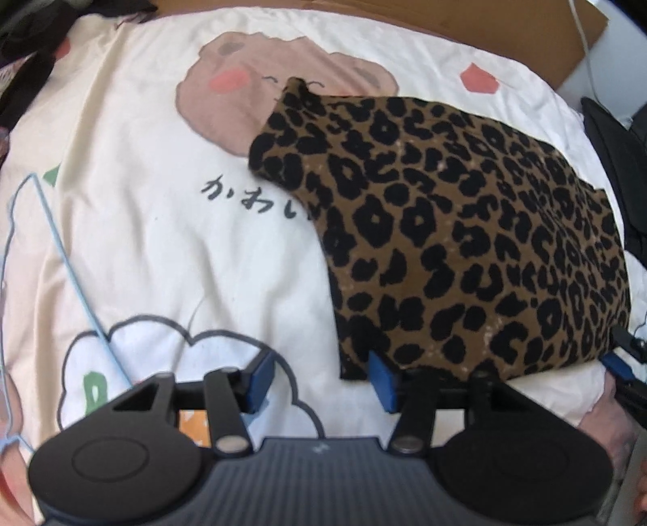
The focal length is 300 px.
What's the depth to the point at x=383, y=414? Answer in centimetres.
around 16.0 centimetres
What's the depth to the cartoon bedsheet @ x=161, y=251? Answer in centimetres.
around 17.1 centimetres
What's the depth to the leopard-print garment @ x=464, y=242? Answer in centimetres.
around 16.2 centimetres
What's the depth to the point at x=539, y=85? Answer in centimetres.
around 26.9 centimetres
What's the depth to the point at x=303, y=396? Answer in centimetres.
around 15.9 centimetres
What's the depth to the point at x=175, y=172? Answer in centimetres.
around 18.6 centimetres
